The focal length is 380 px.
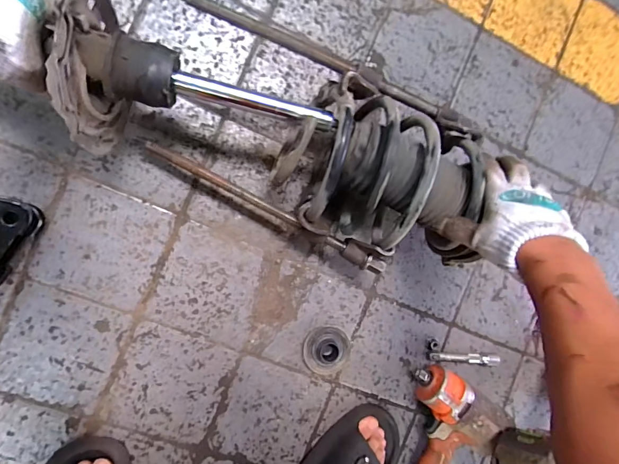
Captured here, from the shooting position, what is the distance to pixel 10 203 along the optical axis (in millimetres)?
447

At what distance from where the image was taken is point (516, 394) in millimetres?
655

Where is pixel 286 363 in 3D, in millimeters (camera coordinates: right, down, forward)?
(-34, 197, 574)

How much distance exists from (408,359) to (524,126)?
0.451m

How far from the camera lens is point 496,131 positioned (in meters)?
0.654

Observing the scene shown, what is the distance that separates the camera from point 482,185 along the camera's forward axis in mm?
450

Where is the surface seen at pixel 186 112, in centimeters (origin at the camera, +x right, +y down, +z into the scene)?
(-17.3, -16.8, 53.8)

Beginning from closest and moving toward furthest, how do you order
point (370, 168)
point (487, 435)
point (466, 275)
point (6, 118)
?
point (370, 168), point (6, 118), point (487, 435), point (466, 275)

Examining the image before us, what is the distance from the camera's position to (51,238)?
0.509 meters

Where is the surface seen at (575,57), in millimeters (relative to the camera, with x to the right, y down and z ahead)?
(485, -319, 698)

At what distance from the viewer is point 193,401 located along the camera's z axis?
552mm

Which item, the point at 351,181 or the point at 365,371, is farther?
the point at 365,371

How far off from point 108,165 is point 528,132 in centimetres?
68.6

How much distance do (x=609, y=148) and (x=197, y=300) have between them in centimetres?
80.7

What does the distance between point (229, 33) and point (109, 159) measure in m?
0.244

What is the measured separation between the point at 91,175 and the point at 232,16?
0.932ft

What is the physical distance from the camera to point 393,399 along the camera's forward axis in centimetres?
61.5

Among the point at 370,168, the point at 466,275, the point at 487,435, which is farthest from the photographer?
the point at 466,275

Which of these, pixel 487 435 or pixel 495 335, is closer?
pixel 487 435

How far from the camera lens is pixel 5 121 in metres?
0.492

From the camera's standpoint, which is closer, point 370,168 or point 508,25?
point 370,168

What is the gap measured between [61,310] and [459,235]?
52.4cm

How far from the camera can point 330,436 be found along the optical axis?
0.582 m
